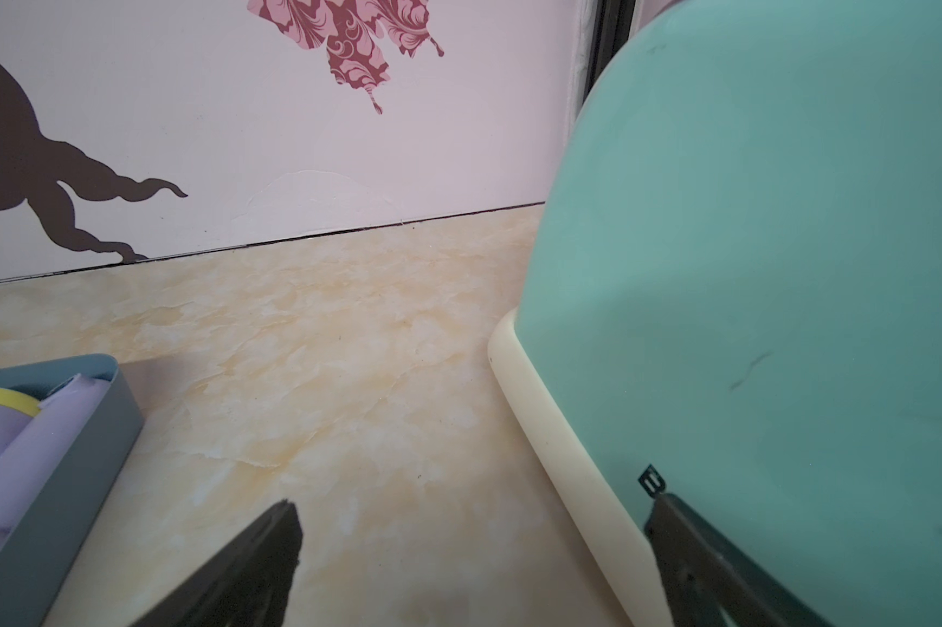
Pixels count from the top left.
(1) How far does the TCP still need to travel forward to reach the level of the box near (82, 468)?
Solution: 70 mm
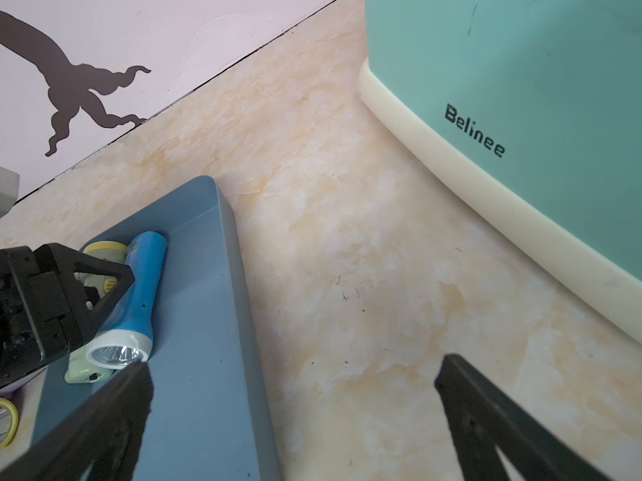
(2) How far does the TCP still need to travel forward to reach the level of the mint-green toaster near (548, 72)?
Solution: 73 mm
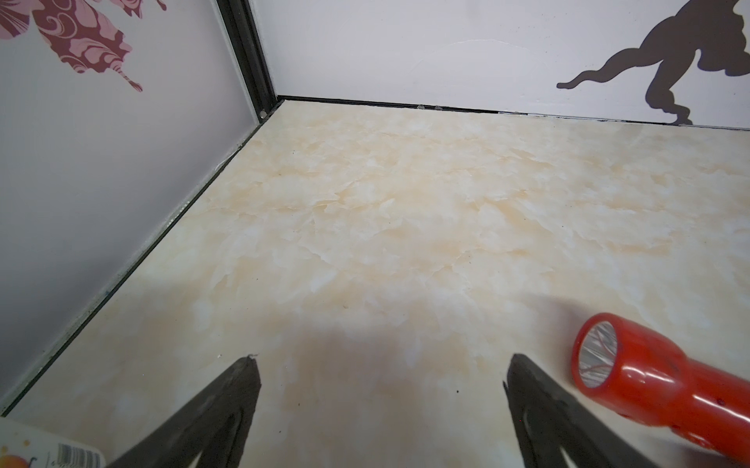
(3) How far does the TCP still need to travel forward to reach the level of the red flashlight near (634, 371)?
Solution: 21 mm
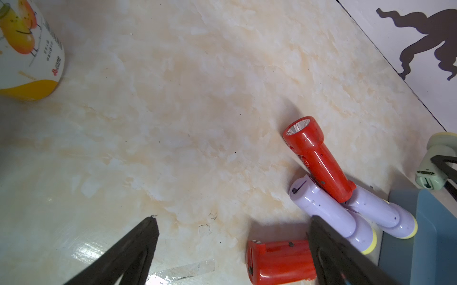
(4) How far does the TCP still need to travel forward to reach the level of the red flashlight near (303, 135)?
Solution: 116 mm
